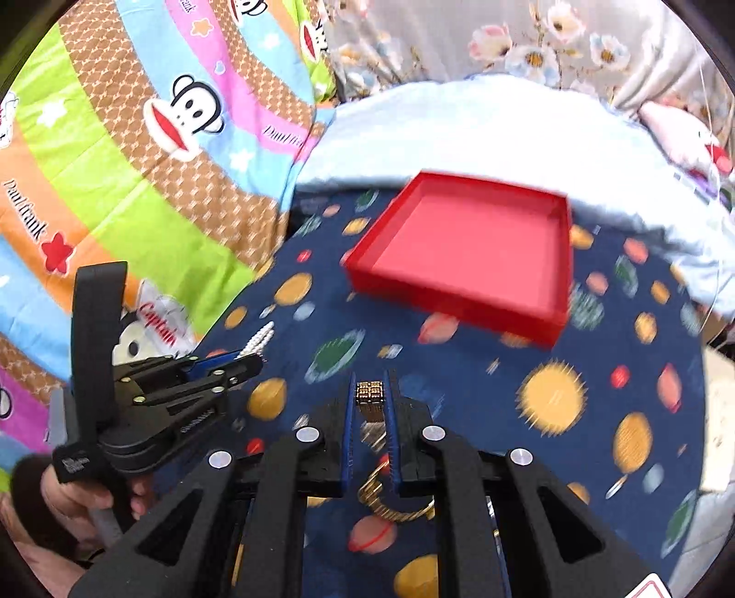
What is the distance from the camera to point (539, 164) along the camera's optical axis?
40.0 cm

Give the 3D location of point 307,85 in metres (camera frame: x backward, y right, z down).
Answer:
(-0.649, -0.186, -0.676)

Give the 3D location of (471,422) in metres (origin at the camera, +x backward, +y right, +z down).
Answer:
(-0.225, 0.090, 0.099)

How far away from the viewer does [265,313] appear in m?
0.364

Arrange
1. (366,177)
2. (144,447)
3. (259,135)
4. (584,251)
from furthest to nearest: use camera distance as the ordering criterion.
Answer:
(259,135), (366,177), (584,251), (144,447)

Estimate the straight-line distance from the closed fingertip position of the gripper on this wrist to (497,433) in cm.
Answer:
15.5

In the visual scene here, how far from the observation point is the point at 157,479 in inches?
9.09

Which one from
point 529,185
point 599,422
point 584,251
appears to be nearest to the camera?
point 599,422

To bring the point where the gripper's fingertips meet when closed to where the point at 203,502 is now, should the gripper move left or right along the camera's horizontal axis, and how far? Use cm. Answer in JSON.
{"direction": "left", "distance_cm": 4.1}

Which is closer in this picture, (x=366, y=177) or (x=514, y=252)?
(x=514, y=252)

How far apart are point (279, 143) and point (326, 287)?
0.447 metres

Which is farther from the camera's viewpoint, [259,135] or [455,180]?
[259,135]

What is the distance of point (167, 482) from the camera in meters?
0.228

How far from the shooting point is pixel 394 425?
8.6 cm

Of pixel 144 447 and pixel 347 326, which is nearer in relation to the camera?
pixel 144 447

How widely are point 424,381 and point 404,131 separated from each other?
0.582 meters

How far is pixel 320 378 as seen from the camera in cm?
28.7

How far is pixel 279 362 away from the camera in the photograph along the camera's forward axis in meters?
0.310

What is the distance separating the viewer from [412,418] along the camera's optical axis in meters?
0.089

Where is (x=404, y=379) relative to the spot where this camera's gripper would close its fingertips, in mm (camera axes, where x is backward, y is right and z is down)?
(-137, 33, 30)

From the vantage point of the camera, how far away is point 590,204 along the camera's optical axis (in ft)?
1.074

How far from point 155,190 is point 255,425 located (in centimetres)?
43.8

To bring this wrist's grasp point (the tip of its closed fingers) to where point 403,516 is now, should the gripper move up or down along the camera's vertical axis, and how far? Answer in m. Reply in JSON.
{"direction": "down", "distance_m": 0.133}

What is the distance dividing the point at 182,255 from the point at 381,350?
0.363m

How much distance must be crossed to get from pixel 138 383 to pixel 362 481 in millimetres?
196

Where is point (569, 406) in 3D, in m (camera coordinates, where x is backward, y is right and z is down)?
(-0.205, 0.185, 0.089)

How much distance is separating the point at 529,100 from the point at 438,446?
1.081 m
